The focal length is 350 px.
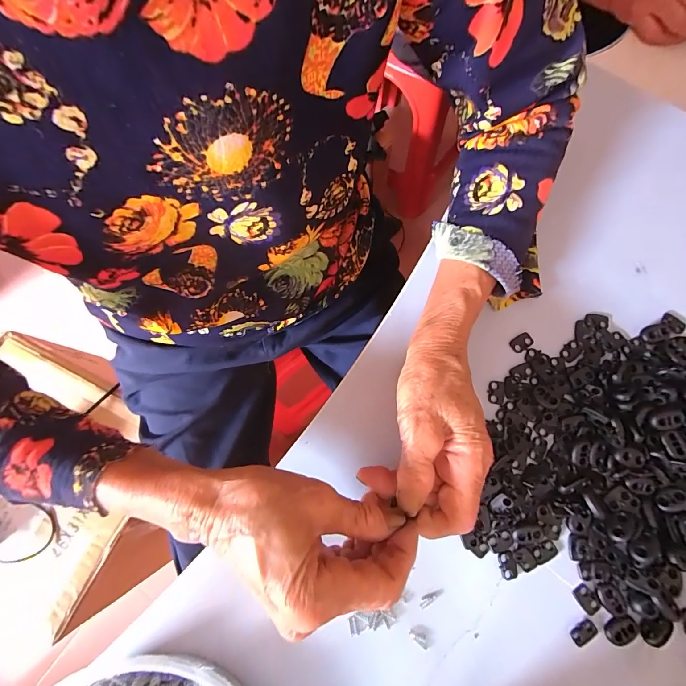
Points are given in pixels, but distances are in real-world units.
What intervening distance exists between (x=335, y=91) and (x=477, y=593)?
13.84 inches

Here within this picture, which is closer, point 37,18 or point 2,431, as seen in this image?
point 37,18

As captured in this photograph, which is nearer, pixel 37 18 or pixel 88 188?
pixel 37 18

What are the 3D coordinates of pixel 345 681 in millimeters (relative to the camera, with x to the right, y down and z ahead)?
(2, 230, 234)

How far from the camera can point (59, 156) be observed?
170 mm

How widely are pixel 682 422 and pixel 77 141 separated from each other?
416 mm

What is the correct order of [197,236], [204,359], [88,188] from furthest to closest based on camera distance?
1. [204,359]
2. [197,236]
3. [88,188]

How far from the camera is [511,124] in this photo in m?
0.250

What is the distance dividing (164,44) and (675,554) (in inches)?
16.47

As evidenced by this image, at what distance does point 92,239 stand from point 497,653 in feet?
1.279

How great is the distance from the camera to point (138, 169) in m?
0.191

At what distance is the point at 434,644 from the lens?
0.238m

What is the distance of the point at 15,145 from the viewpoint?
16.1 cm

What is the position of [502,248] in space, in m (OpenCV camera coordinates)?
(0.113, -0.067, 0.244)

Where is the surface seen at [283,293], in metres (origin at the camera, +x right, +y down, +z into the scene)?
(-0.060, -0.050, 0.352)

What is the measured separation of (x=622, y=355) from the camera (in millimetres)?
277

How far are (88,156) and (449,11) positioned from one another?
0.212 m

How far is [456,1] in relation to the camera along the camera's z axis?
19.0 centimetres

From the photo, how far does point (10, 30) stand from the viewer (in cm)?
12.9

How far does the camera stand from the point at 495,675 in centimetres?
23.6

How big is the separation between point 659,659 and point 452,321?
0.863 feet

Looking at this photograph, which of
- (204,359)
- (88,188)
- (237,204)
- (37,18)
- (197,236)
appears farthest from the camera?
(204,359)

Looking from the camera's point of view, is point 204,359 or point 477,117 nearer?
point 477,117
